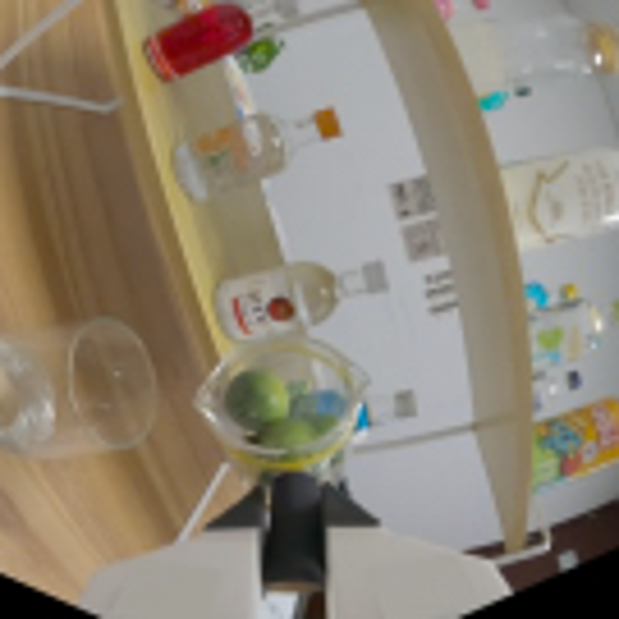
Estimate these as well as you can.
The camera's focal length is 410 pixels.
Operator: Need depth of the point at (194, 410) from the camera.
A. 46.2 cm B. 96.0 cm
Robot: A
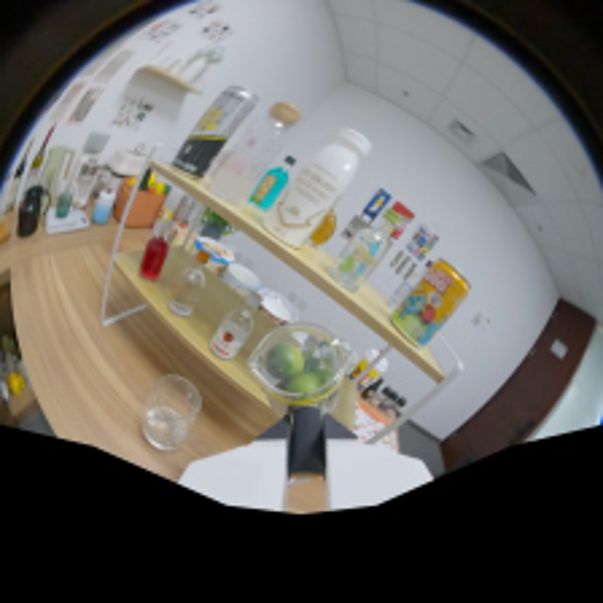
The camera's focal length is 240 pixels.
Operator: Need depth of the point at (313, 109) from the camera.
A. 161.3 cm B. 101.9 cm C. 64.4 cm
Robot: A
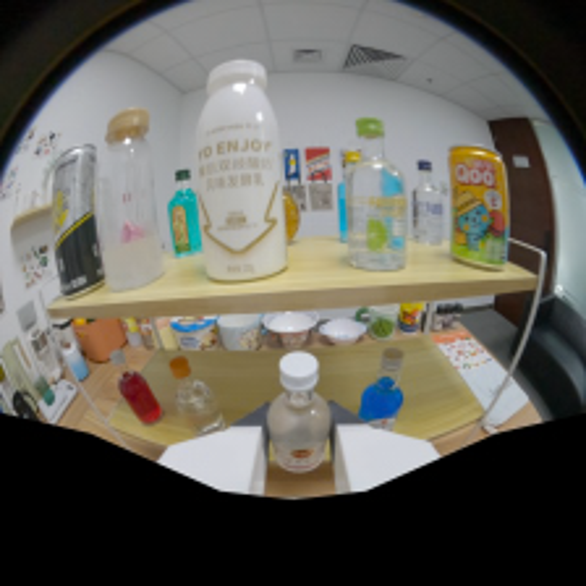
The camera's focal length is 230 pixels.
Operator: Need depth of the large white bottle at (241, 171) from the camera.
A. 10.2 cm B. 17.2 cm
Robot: A
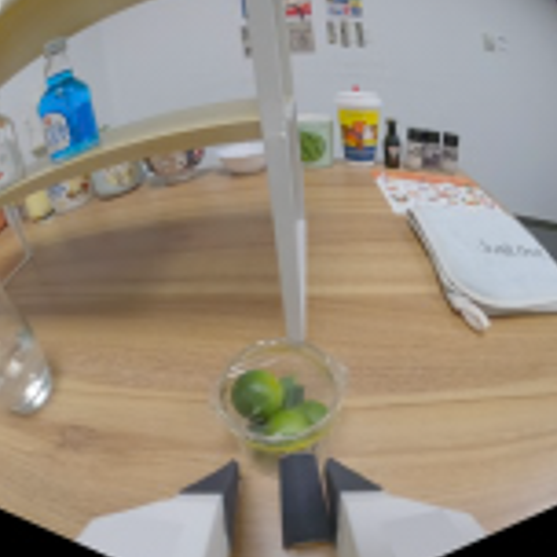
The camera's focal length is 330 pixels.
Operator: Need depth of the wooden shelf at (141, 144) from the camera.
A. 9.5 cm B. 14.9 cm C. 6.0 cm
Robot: B
